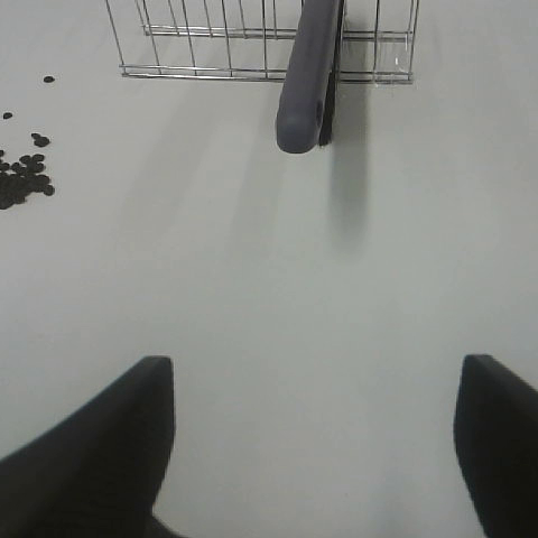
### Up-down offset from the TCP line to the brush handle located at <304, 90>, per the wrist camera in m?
up by 0.039

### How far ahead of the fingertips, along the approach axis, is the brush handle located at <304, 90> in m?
0.271

